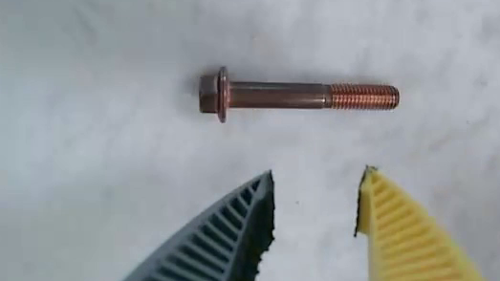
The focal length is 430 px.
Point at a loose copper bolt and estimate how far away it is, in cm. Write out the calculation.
Location: (298, 94)
Endpoints: (199, 96), (371, 83)
Size in pixels = √((371 - 199)² + (96 - 83)²) = 172 px
Actual size ≈ 7.0 cm
Depth = focal length × actual size / size in pixels = 430 × 7.0 / 172 = 17.5 cm
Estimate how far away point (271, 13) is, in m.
0.172
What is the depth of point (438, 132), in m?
0.188
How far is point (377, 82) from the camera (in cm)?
18.1
